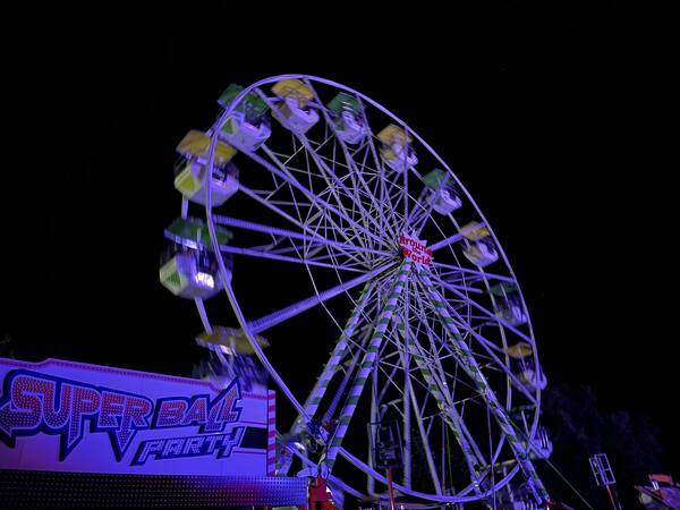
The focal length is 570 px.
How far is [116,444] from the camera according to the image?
20.9 feet

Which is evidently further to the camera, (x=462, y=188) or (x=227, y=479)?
(x=462, y=188)

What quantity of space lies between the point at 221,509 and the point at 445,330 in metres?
9.56

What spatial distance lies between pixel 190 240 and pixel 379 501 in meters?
6.41

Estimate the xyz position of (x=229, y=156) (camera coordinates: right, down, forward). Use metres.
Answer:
(-2.41, -2.14, 12.39)

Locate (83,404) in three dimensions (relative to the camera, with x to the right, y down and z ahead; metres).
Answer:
(-2.87, 1.66, 6.35)

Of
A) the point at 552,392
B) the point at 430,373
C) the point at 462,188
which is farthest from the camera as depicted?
the point at 552,392

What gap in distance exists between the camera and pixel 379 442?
23.0 ft

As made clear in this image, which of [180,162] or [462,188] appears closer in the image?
[180,162]

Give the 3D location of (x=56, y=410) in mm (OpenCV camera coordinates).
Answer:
(-3055, 1677, 6121)

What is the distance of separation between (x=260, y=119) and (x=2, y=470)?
32.1 feet

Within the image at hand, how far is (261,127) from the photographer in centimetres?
1304

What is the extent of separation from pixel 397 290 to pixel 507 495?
6788 mm

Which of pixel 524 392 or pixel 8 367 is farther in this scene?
pixel 524 392

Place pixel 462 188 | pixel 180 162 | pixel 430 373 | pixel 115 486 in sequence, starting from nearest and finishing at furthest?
pixel 115 486 < pixel 180 162 < pixel 430 373 < pixel 462 188

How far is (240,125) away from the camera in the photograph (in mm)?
12586

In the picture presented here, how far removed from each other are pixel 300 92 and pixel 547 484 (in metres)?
21.1

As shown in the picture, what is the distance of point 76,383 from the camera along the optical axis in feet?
21.1

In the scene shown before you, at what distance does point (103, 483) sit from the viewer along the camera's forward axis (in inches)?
204

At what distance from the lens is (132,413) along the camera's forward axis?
6695mm

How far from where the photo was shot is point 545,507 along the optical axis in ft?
45.8

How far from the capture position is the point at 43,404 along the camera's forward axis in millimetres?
6066

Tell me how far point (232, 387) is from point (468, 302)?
9971 mm
